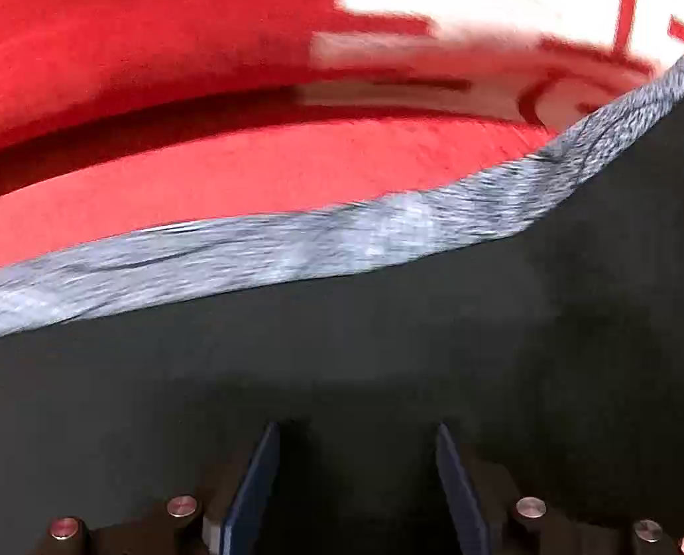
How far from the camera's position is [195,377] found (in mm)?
131

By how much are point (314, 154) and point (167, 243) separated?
0.10 metres

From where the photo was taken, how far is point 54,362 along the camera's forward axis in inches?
4.97

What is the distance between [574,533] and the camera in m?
0.06

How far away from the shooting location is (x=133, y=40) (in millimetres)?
143

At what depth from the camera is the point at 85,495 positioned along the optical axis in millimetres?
105

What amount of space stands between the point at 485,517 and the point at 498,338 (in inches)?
3.43

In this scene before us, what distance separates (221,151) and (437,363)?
6.23 inches

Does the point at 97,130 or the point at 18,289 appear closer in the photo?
the point at 18,289

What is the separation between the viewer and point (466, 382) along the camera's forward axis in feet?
0.44

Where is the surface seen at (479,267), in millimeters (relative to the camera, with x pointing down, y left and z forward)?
(-5, -56, 161)

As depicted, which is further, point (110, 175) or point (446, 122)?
point (446, 122)

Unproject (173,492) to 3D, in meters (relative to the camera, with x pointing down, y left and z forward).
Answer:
(0.067, 0.055, 0.110)

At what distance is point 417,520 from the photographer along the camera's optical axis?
10.9 centimetres

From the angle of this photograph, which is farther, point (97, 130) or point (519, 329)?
point (97, 130)

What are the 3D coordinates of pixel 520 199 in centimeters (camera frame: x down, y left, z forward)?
(-3.7, -8.0, 16.9)

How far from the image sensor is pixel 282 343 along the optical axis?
0.14m

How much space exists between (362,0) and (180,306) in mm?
156

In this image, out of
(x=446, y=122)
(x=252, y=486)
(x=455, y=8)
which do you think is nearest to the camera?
(x=252, y=486)

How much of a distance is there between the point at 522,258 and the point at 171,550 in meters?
0.16

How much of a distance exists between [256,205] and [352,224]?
0.06 meters

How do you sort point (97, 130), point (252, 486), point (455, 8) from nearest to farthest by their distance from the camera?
1. point (252, 486)
2. point (455, 8)
3. point (97, 130)

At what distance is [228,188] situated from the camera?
199 millimetres
